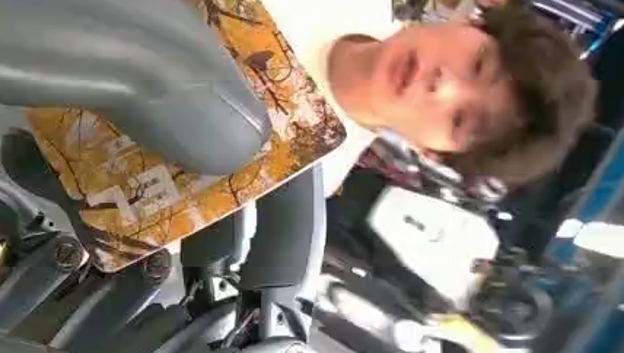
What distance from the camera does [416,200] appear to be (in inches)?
76.41

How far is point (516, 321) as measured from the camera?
1952mm

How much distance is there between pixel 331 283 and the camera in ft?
6.341

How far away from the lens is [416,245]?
1889 mm

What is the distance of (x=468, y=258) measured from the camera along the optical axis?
187.9 centimetres

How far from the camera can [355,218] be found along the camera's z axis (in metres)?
1.925

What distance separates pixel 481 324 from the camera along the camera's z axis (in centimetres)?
193.9
